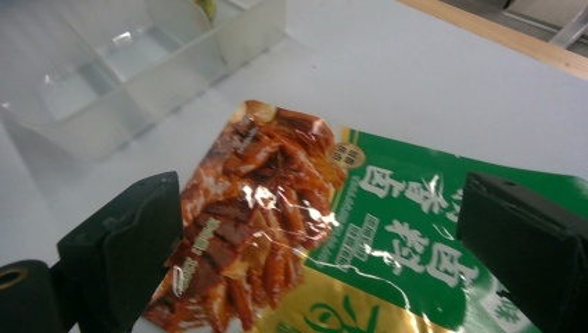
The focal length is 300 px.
How distant is the packet located at x=305, y=235 from the spot at pixel x=63, y=215?
0.169 metres
distance from the spot at pixel x=509, y=64 to the spot at pixel x=160, y=118?
0.295 metres
Please tell me the depth of the packet located at x=305, y=235 as seen from the camera.
0.173 metres
Estimate how far the spot at pixel x=235, y=128 lies from the spot at pixel x=535, y=178 in the physical scene.
0.204 metres
Who is nearer to the camera, the spot at pixel x=117, y=160 or the spot at pixel x=83, y=75?
the spot at pixel x=117, y=160
Which of the two, the spot at pixel x=535, y=178 or the spot at pixel x=509, y=64, is further from the camera?
the spot at pixel x=509, y=64
For this image, determine the depth of the spot at pixel x=63, y=215.
0.206 metres
